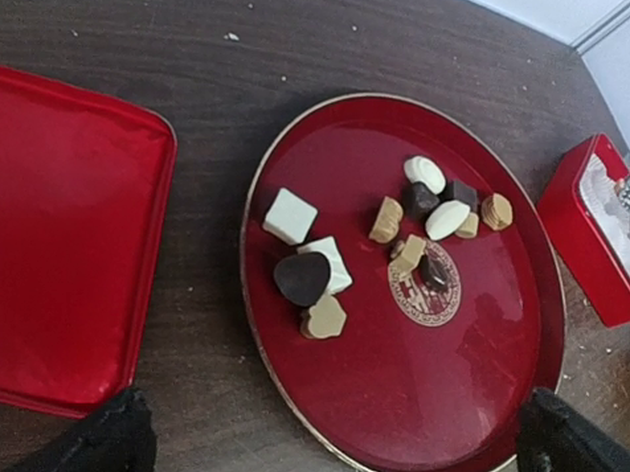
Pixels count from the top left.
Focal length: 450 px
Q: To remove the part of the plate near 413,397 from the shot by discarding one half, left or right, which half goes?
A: right
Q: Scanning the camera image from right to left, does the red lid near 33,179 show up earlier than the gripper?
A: no
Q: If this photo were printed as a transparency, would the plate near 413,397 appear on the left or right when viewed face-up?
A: right
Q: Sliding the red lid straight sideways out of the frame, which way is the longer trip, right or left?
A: right
